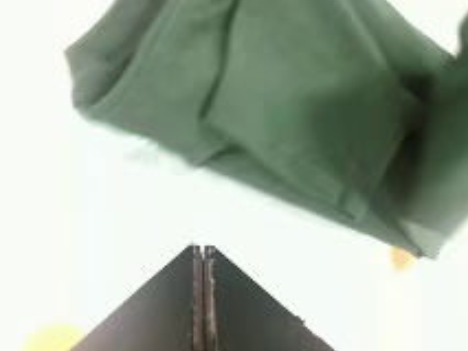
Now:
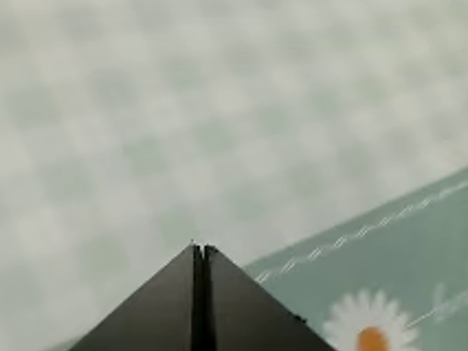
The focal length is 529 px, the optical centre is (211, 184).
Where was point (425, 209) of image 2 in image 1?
out of view
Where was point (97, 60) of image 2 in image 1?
out of view
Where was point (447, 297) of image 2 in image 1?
out of view
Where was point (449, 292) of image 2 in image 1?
out of view
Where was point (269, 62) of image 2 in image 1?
out of view
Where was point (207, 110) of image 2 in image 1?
out of view
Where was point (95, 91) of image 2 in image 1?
out of view
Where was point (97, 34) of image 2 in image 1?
out of view
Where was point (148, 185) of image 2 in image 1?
out of view
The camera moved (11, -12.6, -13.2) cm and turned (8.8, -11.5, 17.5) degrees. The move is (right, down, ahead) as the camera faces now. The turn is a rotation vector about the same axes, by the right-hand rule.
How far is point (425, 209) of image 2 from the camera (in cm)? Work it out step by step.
Same point in image 1: out of view, so can't triangulate
Depth ≈ 59.8 cm
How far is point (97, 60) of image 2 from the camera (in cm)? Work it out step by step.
Same point in image 1: out of view, so can't triangulate
Depth ≈ 50.3 cm
